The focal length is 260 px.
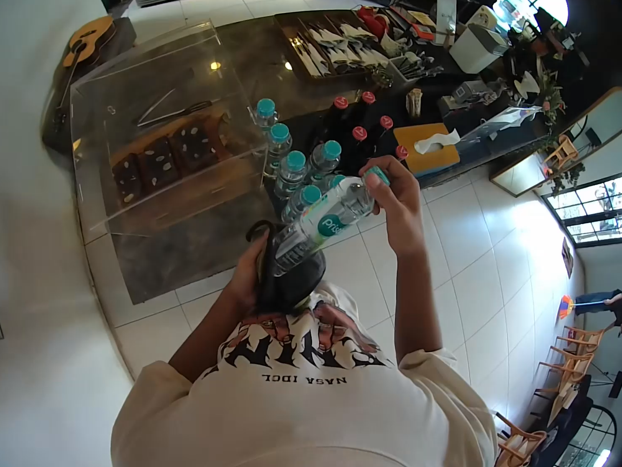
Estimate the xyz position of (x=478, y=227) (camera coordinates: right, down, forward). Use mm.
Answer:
(1428, -52, 1840)

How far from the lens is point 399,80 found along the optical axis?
62.2 cm

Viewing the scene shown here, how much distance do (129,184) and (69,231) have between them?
4.788 feet

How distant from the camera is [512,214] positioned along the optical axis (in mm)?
1942

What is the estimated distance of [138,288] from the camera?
0.517 meters

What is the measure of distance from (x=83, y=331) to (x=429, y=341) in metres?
1.587

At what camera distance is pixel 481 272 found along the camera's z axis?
1787 millimetres

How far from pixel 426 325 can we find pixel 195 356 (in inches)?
14.80

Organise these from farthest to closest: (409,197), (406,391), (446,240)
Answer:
(446,240) > (409,197) > (406,391)

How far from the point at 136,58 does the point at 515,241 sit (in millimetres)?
2976

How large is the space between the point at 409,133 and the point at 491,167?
6.183ft

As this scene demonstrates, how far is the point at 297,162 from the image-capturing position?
420mm

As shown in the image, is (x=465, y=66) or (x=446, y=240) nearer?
(x=465, y=66)

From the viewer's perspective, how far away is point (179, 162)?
39.8 cm

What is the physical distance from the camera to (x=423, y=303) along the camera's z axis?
349 mm

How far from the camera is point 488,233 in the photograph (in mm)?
1836

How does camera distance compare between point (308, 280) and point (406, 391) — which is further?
point (308, 280)

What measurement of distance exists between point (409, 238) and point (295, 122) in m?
0.413

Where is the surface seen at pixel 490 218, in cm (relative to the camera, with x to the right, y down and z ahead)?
(162.0, -12.9, 188.5)

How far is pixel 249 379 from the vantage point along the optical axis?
8.62 inches

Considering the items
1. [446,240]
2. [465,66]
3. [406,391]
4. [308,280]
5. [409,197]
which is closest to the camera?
[406,391]

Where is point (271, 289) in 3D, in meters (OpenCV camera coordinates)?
(-0.059, 0.084, 0.374)
